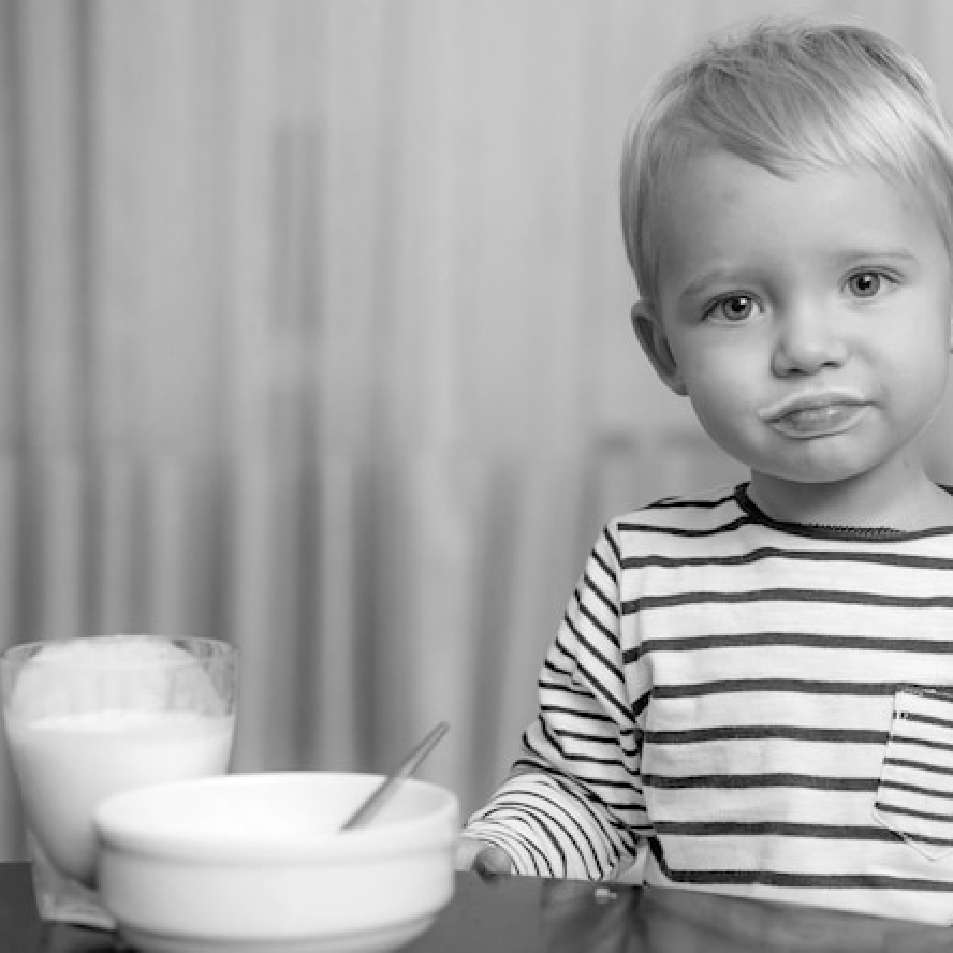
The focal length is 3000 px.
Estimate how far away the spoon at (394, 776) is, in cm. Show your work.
Opposite edges: (447, 722), (347, 831)
Actual span across the line of sight ≈ 4.3 cm
Apparent span = √((447 − 347)² + (831 − 722)²) = 148 px
Depth = focal length × actual span / apparent span = 3000 × 4.3 / 148 = 87.2 cm
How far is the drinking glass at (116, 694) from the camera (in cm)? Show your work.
Opposite edges: (107, 636), (107, 930)
Actual span across the line of sight ≈ 9.0 cm
Apparent span = 930 − 636 = 294 px
Depth = focal length × actual span / apparent span = 3000 × 9.0 / 294 = 91.8 cm
